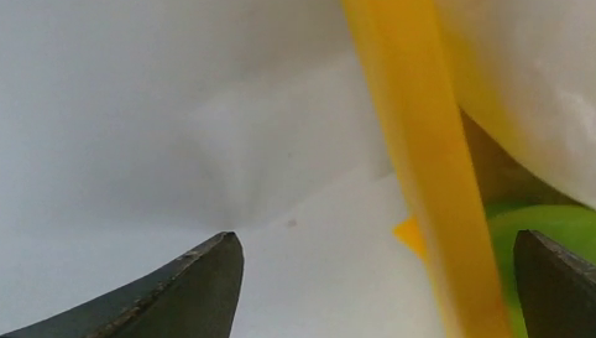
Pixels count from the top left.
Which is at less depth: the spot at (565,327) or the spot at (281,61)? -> the spot at (565,327)
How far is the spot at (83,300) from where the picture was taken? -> about 155 mm
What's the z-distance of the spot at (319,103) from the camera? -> about 155 mm
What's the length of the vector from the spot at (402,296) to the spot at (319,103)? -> about 74 mm
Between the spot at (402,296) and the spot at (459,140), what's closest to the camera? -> the spot at (459,140)
